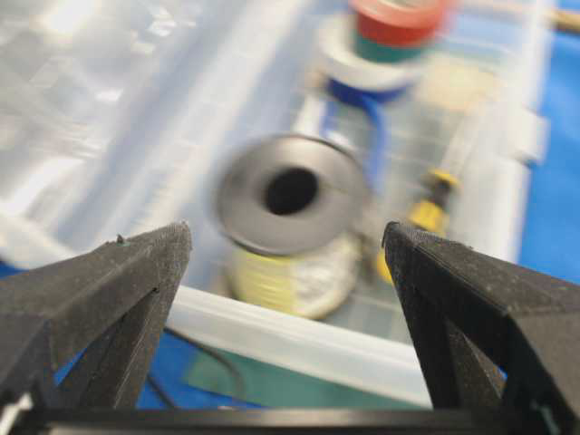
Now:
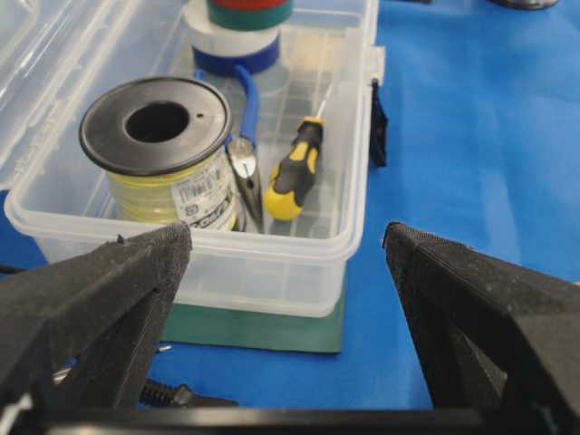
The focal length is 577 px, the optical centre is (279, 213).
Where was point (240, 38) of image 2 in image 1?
[376, 71]
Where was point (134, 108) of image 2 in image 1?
[267, 171]
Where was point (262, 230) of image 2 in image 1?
[377, 298]
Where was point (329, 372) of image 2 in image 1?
out of view
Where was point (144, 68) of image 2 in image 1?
[272, 92]
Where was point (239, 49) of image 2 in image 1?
[373, 82]
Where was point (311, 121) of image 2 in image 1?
[444, 180]
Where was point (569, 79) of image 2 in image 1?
out of view
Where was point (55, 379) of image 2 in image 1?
on the gripper
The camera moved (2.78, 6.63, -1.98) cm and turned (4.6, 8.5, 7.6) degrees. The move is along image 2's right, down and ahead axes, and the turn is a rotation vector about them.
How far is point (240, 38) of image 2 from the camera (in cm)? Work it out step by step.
Same point in image 1: (376, 71)
Lens distortion: small
Without the rotation = (376, 71) rotated by (-4.6, -8.5, -7.6) degrees = (273, 115)
Parallax in y = 115 − 38 = 77 px
Pixels from centre = 115 − 213 = -98 px
Depth = (focal length × move down − pixels from centre × move ahead) / parallax = (577 × 6.63 − (-98) × (-1.98)) / 77 = (3825.51 − 194.04) / 77 = 3631.47 / 77 = 47.2 cm
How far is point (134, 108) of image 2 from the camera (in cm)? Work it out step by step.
Same point in image 1: (267, 171)
Lens distortion: small
Without the rotation = (267, 171) rotated by (-4.6, -8.5, -7.6) degrees = (178, 225)
Parallax in y = 225 − 108 = 117 px
Pixels from centre = 225 − 213 = 12 px
Depth = (focal length × move down − pixels from centre × move ahead) / parallax = (577 × 6.63 − 12 × (-1.98)) / 117 = (3825.51 − (-23.76)) / 117 = 3849.27 / 117 = 32.9 cm
